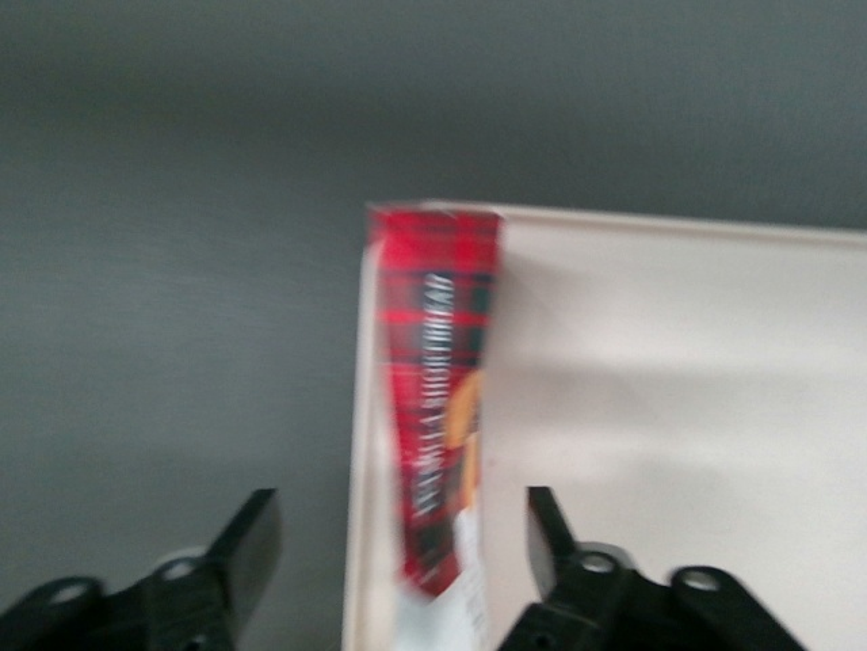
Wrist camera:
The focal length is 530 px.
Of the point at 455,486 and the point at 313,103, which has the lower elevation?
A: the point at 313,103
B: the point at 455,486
A
